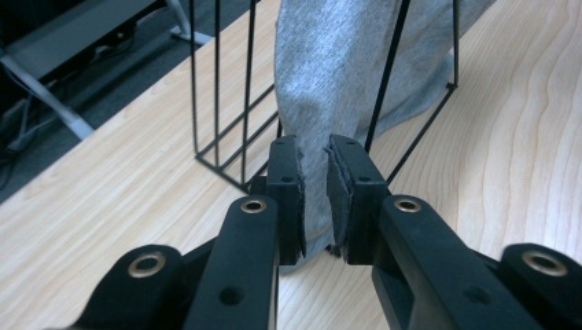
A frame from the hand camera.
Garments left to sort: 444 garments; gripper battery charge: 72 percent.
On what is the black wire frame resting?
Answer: The black wire frame is resting on a light wooden surface.
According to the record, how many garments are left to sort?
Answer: 444 garments.
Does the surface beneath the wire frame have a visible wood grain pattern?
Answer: Yes, it does.
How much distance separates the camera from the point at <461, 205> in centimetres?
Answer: 20.9 centimetres.
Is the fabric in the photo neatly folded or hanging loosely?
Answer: Hanging loosely.
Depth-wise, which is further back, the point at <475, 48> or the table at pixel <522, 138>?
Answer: The point at <475, 48>.
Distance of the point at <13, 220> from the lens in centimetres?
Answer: 27.8 centimetres.
